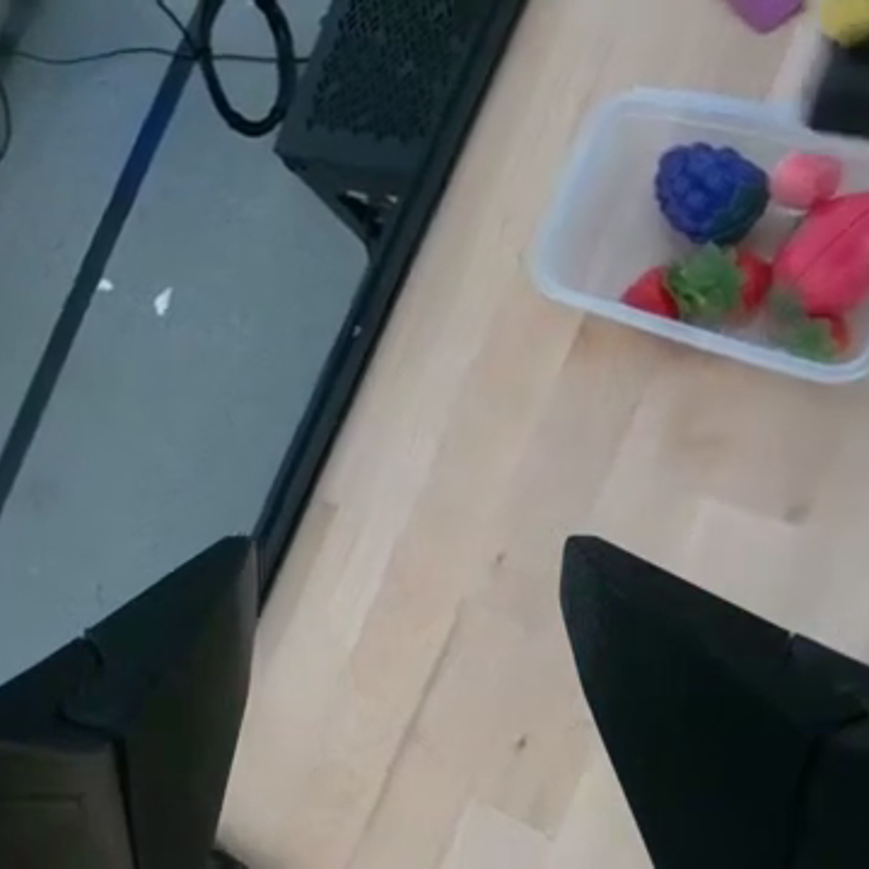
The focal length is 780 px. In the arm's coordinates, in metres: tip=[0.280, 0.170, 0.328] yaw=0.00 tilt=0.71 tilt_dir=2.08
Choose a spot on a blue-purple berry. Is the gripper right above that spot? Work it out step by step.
Blue-purple berry: pixel (708, 189)
Going straight down, the gripper lands at: (618, 628)
Gap right in the picture ~ 0.065 m
Gap up in the picture ~ 0.209 m
Picture right, in the arm's axes = (cos(yaw), sin(yaw)) = (cos(0.00), sin(0.00)) = (1.000, 0.000)
Picture up, in the arm's axes = (-sin(yaw), cos(yaw)) = (0.000, 1.000)
Move = gap right * picture right + gap up * picture up = 0.065 * (1.000, 0.000) + 0.209 * (0.000, 1.000) = (0.065, 0.209) m
Target = tip + move = (0.280, 0.170) + (0.065, 0.209) = (0.345, 0.379) m
Length of the move = sqrt(0.065**2 + 0.209**2) = 0.219 m
Lined up (within 0.02 m)? 0.219 >= 0.02, so no
